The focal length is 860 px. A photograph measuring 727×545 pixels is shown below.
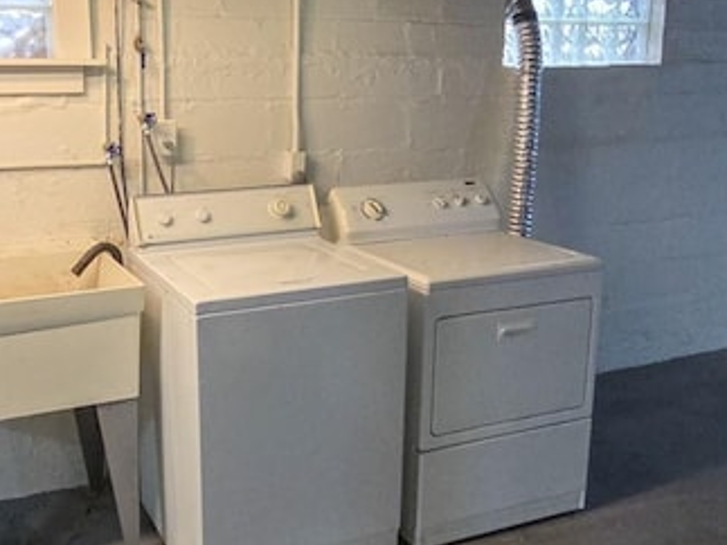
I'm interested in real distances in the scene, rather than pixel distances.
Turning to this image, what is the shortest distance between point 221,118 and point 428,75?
0.80 m

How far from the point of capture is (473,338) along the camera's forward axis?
2418 millimetres

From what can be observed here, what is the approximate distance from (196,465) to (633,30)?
9.00ft

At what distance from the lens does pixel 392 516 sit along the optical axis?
2.41m

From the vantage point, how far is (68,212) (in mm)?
2523

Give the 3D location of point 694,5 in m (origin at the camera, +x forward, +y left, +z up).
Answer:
(3.82, -1.38, 1.13)

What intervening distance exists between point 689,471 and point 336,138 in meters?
1.64

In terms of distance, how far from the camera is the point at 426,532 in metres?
2.49

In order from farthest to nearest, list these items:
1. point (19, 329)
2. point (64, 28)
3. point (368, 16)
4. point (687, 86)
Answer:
point (687, 86), point (368, 16), point (64, 28), point (19, 329)

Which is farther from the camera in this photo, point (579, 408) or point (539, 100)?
point (539, 100)

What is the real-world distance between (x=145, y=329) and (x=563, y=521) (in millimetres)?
1384

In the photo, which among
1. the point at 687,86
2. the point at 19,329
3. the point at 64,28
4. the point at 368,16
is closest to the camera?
the point at 19,329

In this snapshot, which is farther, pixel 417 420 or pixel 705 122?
pixel 705 122

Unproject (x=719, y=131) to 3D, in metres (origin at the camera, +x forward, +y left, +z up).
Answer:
(4.05, -1.55, 0.63)

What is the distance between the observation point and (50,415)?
8.68 ft

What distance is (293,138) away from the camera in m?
2.84

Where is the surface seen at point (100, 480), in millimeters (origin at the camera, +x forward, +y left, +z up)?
(2704, 844, -669)

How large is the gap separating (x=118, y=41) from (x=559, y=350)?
1.57m

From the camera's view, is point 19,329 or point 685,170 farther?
point 685,170

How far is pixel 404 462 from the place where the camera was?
8.07 feet

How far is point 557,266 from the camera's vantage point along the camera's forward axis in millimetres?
2507

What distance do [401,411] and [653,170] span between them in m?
2.09

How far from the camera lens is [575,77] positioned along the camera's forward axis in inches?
140
